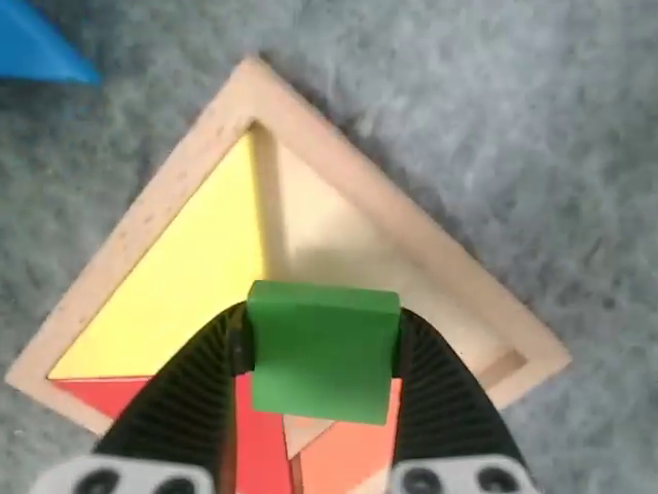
What depth would a depth sensor at the camera report for point (518, 139)? Use a full sentence.
Seen from the camera, point (518, 139) lies at a depth of 0.116 metres.

how about point (236, 297), is it farther than 0.3 metres from the camera
(yes/no)
no

Say the depth of point (585, 396). Use a full sentence.
Point (585, 396) is at a depth of 0.153 metres.

Distance of point (578, 127) from camera < 0.053 metres? (yes/no)
no

From this vantage point, how far off is point (362, 286)? Use a full sentence.
The picture puts point (362, 286) at a depth of 0.132 metres.

How far is point (464, 130) from where the picture was taken? Use a full sentence.
The camera's distance to point (464, 130) comes out to 0.115 metres.

In this picture, how far from the camera is point (346, 225)? Use a full sentence.
The depth at point (346, 225) is 0.124 metres.

